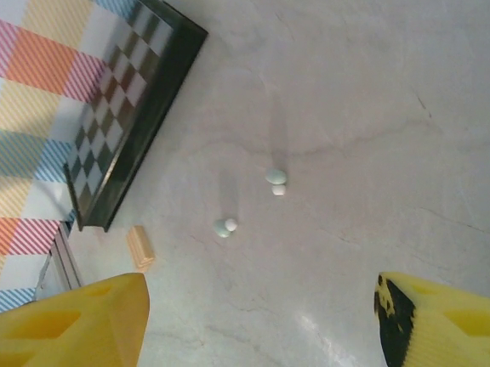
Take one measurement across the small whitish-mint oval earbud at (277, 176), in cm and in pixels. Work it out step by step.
Real size ≈ 2.0 cm
Edge pixels: (265, 176), (287, 176)
Apparent size = 287 - 265 = 22 px
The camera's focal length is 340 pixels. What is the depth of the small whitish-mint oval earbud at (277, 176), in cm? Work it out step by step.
Distance from the camera = focal length × real size / apparent size = 340 × 2.0 / 22 = 30.9 cm
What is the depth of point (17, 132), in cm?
59.1
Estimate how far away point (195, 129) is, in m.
0.42
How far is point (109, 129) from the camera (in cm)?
51.1
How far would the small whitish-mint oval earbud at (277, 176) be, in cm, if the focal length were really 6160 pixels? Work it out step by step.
Distance from the camera = focal length × real size / apparent size = 6160 × 2.0 / 22 = 560.0 cm
